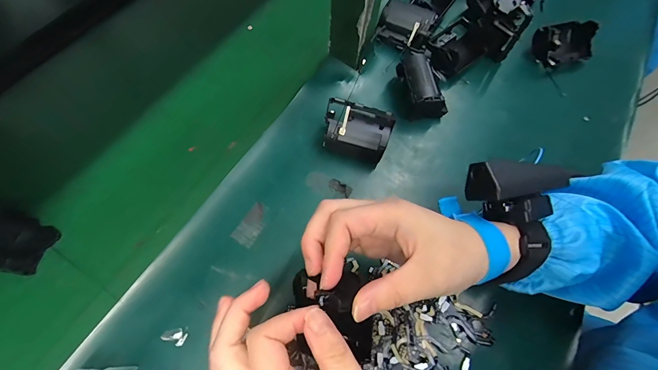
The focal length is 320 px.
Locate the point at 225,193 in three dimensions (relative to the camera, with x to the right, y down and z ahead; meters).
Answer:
(-0.105, 0.009, 0.320)

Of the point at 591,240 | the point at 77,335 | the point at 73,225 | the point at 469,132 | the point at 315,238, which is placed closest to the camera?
the point at 315,238

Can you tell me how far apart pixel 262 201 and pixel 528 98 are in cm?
36.1

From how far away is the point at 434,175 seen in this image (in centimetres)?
35.3

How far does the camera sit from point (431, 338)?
28.3 cm

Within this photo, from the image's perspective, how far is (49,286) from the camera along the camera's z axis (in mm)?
288

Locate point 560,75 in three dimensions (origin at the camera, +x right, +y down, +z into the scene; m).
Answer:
(0.304, -0.144, 0.429)

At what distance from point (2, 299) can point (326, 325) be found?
0.31 m

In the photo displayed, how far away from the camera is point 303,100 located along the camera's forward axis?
1.257 feet

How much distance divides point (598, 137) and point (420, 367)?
35.0 centimetres

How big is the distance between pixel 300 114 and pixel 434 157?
0.530ft

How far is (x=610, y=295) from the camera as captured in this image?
0.834 feet

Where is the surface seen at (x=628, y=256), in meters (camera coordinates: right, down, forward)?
(0.229, 0.055, 0.252)

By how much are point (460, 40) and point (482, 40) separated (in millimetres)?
27

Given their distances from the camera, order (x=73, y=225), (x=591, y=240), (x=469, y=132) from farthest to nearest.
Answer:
(x=469, y=132) > (x=73, y=225) > (x=591, y=240)

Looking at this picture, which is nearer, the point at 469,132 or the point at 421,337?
the point at 421,337

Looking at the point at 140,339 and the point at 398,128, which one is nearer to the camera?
the point at 140,339

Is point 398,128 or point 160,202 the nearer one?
point 160,202

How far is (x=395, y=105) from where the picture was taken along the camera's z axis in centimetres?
39.5

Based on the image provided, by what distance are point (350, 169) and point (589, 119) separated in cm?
30.7

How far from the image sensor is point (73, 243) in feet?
0.98

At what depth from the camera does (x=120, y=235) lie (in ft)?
1.01

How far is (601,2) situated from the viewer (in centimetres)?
59.1
